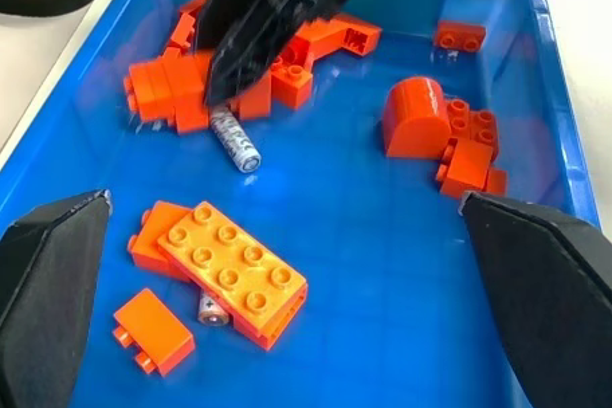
The width of the orange brick at x=463, y=171 is 22 millimetres.
From where the picture was taken, the long orange block at x=251, y=282 is about 209 millimetres away.
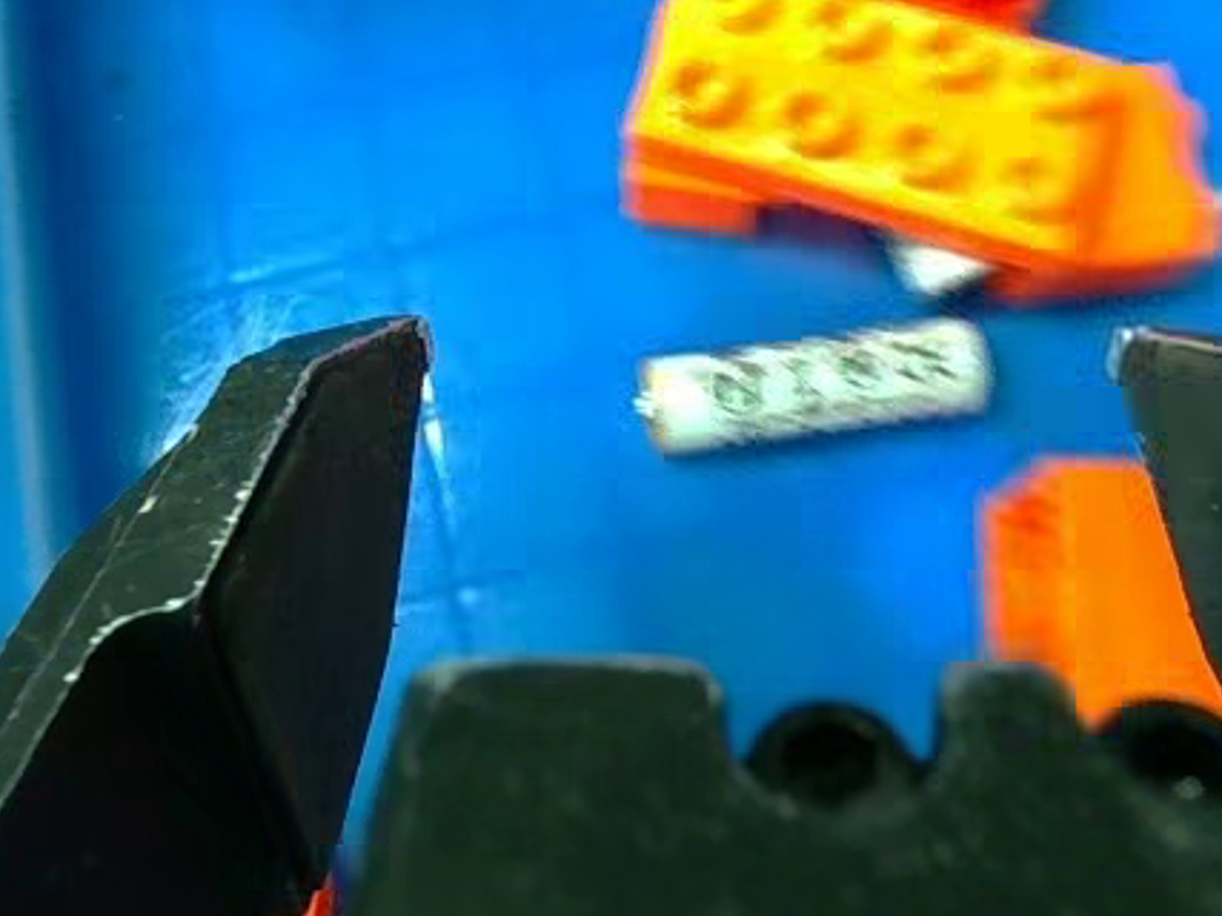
The width of the battery at x=877, y=376 is 13 millimetres.
From where the picture was taken, the long orange block at x=802, y=90 is about 145 millimetres away.
